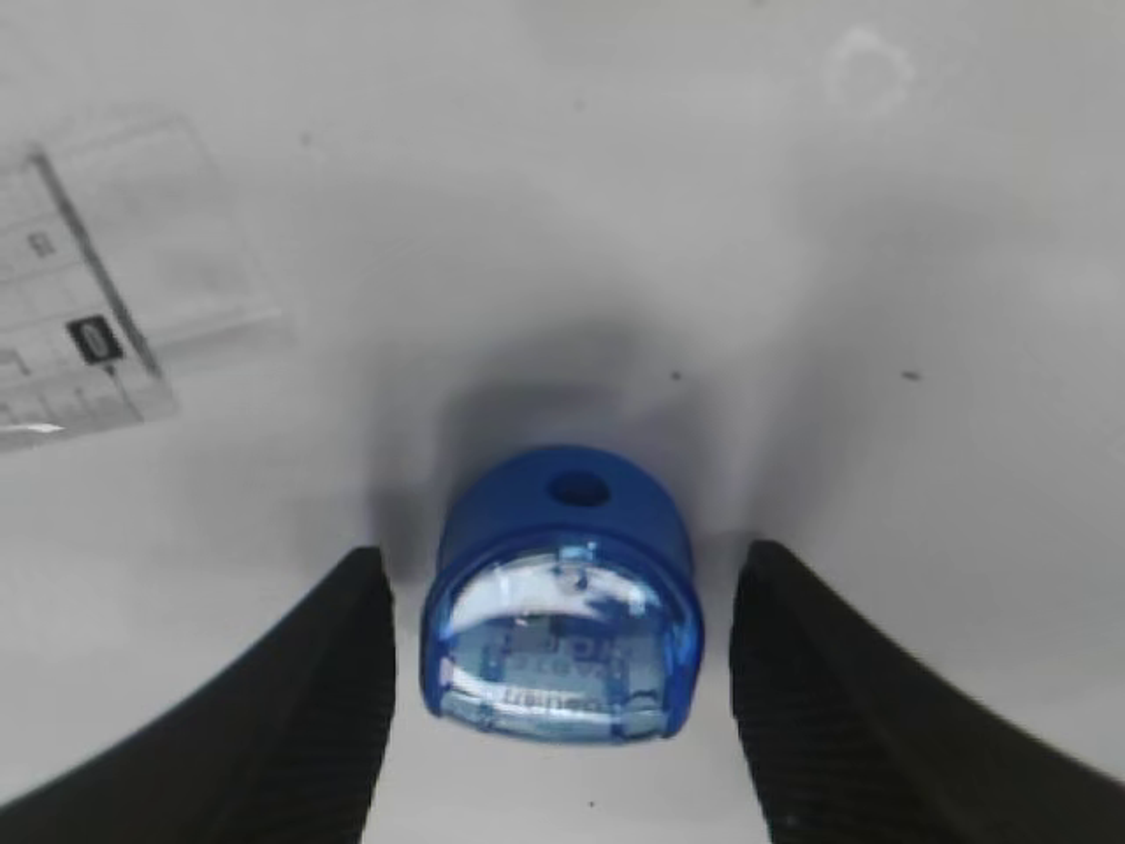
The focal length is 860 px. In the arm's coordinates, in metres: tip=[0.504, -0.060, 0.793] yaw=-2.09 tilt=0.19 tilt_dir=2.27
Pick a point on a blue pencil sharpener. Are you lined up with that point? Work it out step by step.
Blue pencil sharpener: pixel (563, 598)
Spot straight below the gripper: (558, 572)
Offset right in the picture ≈ 0.001 m
Offset up in the picture ≈ 0.009 m, after correcting for the viewing angle (in raw pixels, the point is below the landing spot)
Picture right, in the arm's axes = (cos(yaw), sin(yaw)) = (cos(-2.09), sin(-2.09)) = (-0.496, -0.868)
Picture up, in the arm's axes = (-sin(yaw), cos(yaw)) = (0.868, -0.496)
Move = offset right × picture right + offset up × picture up = 0.001 × (-0.496, -0.868) + 0.009 × (0.868, -0.496) = (0.007, -0.005) m
New position = tip + move = (0.504, -0.060) + (0.007, -0.005) = (0.511, -0.065) m
Distance to move = √(0.007² + (-0.005)²) = 0.009 m
Lined up (within 0.02 m)? 0.009 < 0.02, so yes
